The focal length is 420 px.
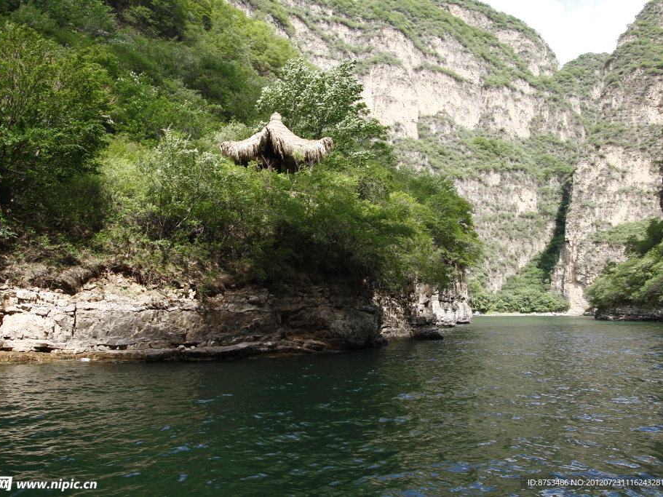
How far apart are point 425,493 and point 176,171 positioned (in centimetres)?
1538

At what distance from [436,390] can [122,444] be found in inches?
310

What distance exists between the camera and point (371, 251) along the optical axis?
20.6 meters

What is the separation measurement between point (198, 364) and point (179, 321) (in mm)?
1873

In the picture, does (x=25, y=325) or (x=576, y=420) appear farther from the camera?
(x=25, y=325)

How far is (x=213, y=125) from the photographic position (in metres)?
28.4

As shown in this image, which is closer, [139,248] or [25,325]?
[25,325]

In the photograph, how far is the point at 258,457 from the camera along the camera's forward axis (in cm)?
654

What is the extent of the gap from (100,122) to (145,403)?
1258 centimetres

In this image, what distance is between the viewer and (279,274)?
744 inches

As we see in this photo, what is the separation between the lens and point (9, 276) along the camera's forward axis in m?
14.0

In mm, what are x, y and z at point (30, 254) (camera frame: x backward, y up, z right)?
(-14654, -210, -10835)

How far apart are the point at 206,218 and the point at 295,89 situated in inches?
574

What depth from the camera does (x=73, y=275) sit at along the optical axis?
14.8 metres

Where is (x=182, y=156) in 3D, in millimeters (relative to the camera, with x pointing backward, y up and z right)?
(-17168, 3808, -6203)

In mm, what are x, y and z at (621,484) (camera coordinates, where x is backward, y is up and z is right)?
(-5853, -3220, 3947)

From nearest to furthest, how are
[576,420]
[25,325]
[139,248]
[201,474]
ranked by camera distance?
[201,474]
[576,420]
[25,325]
[139,248]

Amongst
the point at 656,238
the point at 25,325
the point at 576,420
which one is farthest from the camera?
the point at 656,238

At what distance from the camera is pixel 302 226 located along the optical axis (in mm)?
18683

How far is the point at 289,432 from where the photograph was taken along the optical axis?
25.2ft

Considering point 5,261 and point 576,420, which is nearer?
point 576,420

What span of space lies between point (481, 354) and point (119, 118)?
952 inches

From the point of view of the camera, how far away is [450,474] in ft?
20.0
